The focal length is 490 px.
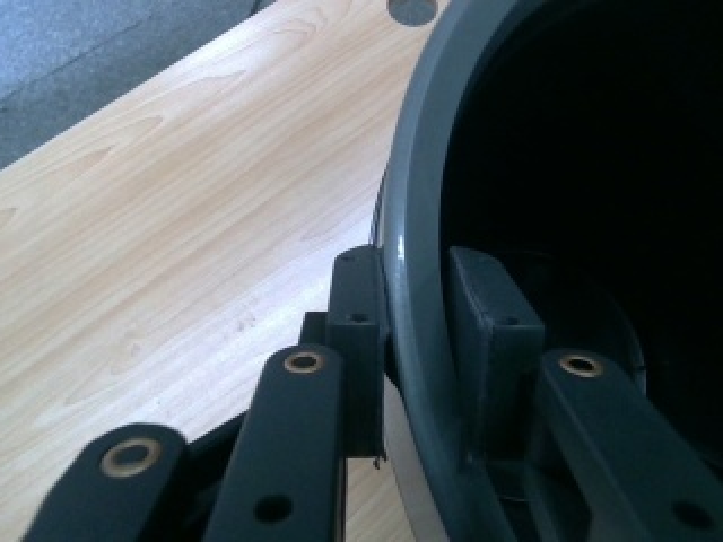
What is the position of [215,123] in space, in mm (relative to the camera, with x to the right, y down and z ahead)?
(-129, -131, 435)

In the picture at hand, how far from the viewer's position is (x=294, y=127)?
434mm

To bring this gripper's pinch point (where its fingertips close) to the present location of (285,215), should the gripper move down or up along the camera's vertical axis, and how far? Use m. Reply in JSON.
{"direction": "up", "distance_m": 0.054}

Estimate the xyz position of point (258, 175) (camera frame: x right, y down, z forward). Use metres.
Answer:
(-0.088, -0.082, 0.421)

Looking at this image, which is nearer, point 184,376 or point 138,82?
point 184,376

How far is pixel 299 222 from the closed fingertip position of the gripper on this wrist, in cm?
30.8

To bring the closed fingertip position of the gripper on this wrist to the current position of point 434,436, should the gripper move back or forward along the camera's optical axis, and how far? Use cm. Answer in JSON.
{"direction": "back", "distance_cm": 3.1}

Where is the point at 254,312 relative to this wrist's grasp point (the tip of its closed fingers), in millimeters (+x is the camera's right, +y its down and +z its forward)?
(-96, 26, 277)

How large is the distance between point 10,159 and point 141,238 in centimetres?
96.5

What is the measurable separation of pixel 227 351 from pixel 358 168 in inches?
7.34

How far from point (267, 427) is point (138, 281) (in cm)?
37.7

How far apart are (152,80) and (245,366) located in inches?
10.83

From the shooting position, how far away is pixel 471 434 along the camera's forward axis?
0.264ft

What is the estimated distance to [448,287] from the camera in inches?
3.73

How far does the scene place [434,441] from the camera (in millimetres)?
82

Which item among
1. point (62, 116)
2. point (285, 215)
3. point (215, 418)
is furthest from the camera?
point (62, 116)

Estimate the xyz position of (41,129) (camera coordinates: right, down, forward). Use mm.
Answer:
(-738, -326, 1137)

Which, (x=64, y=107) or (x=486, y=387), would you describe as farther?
(x=64, y=107)

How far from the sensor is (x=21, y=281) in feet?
1.30

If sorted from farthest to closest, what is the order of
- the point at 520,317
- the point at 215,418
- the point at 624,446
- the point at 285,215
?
the point at 285,215 → the point at 215,418 → the point at 520,317 → the point at 624,446

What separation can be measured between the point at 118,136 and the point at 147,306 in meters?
0.16

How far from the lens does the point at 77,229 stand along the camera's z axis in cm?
40.8

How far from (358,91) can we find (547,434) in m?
0.42

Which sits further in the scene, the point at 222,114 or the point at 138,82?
the point at 138,82

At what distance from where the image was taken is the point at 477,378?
0.08 m

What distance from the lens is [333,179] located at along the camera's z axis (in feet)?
1.38

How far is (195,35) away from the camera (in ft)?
3.97
